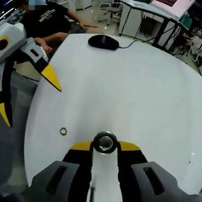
> What's the depth to the black mouse at <104, 42>? A rough figure will do.
10 in
> In this image, which is closer: the spot at <71, 135> or the large washer at <105, 142>?
the large washer at <105, 142>
> How far away does the spot at <174, 117> sit from the point where this was shot? A rough figure will do.
8 in
> Can you tell how far the spot at <163, 166> is from the camera? A rough figure will do.
6 in
